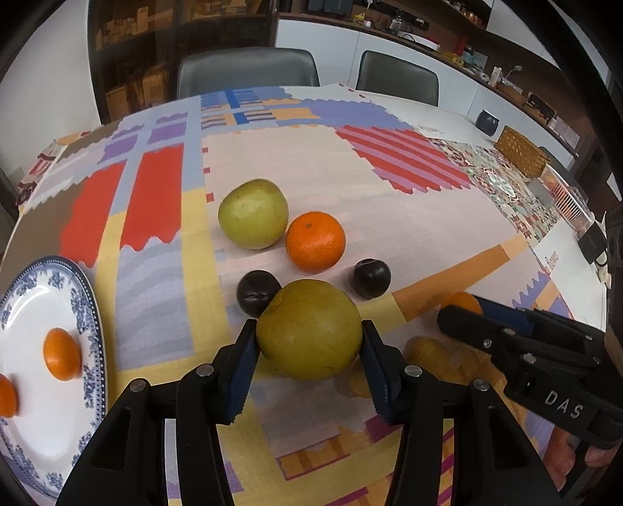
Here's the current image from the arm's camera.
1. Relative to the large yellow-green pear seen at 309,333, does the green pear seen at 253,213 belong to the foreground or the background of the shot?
the background
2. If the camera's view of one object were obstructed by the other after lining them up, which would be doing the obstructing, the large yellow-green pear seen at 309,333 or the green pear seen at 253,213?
the large yellow-green pear
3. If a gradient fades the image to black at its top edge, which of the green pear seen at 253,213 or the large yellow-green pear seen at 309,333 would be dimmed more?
the green pear
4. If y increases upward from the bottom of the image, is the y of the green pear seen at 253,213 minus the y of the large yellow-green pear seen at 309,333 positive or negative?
positive
